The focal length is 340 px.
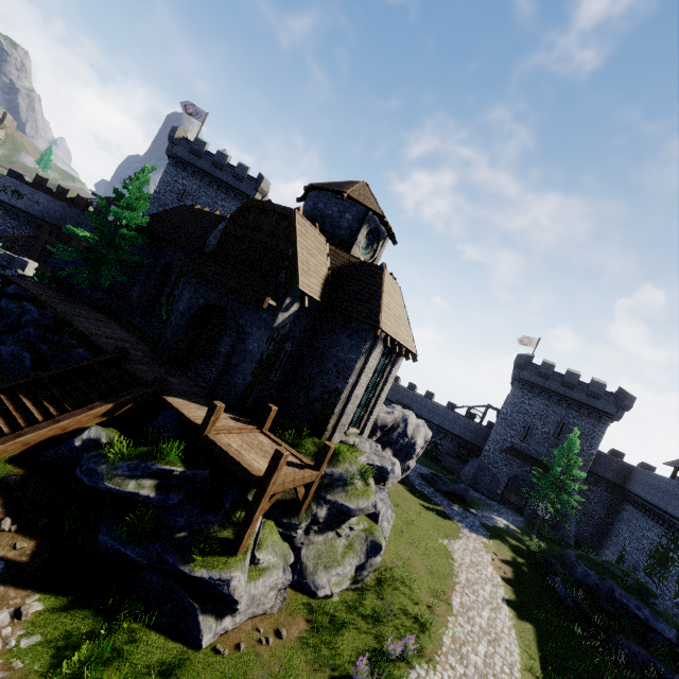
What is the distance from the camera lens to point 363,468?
48.6ft

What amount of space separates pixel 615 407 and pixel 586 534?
14.6 meters

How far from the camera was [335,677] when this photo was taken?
31.3ft

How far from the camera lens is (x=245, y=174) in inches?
1567

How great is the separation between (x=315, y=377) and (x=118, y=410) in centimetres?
795

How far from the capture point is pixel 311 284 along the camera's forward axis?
1509 centimetres

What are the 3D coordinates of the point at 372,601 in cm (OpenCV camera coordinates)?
(130, 1018, 1321)

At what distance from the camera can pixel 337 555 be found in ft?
43.0

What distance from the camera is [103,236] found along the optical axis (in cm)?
2114

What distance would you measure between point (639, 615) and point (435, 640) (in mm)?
15478

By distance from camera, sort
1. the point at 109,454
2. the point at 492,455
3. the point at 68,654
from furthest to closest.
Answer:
the point at 492,455, the point at 109,454, the point at 68,654

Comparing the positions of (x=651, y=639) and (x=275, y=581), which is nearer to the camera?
(x=275, y=581)

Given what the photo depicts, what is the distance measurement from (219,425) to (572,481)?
40573mm

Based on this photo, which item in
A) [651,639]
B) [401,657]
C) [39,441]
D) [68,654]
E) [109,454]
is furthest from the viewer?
[651,639]

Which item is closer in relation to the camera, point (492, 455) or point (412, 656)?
point (412, 656)

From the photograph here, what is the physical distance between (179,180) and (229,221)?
2857 cm

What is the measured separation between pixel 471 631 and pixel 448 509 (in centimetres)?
1430

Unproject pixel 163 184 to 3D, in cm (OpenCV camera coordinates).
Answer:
(-1998, -1768, 3862)

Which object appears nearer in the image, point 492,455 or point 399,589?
point 399,589

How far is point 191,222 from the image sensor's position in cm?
2389

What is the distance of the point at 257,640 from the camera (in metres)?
9.55

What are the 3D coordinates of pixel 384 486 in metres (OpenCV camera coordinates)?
(2.29, 7.45, 17.22)

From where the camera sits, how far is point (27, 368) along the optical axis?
12586 millimetres
